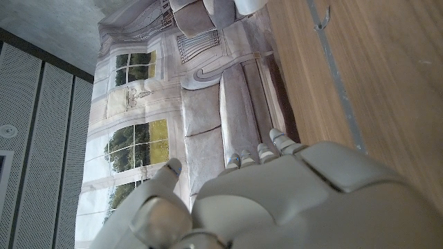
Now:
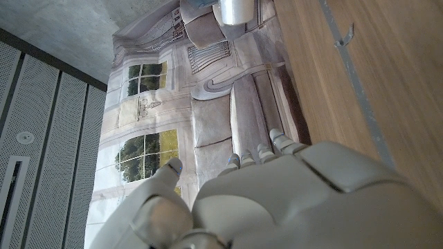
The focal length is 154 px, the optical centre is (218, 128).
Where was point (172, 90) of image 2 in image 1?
[161, 80]
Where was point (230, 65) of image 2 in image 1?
[220, 54]
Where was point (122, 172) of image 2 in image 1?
[111, 163]
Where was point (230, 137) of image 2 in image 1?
[219, 126]
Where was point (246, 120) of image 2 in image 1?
[234, 108]
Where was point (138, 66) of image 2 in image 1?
[126, 55]
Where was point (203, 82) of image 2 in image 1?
[193, 72]
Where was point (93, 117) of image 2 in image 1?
[80, 110]
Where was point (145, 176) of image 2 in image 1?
[135, 165]
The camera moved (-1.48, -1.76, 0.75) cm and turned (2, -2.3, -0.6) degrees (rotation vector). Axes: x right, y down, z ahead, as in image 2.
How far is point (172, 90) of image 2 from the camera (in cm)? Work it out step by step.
Same point in image 1: (161, 80)
Lens distortion: small
Without the rotation = (161, 80) rotated by (-2, 2.3, 0.6) degrees = (169, 86)
Disparity in y = 86 − 90 = -4 px, too small to triangulate
Estimated depth ≈ 65.8 cm
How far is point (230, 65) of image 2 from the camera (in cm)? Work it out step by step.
Same point in image 1: (220, 54)
Lens distortion: small, but non-square pixels can throw off triangulation
Estimated depth ≈ 60.7 cm
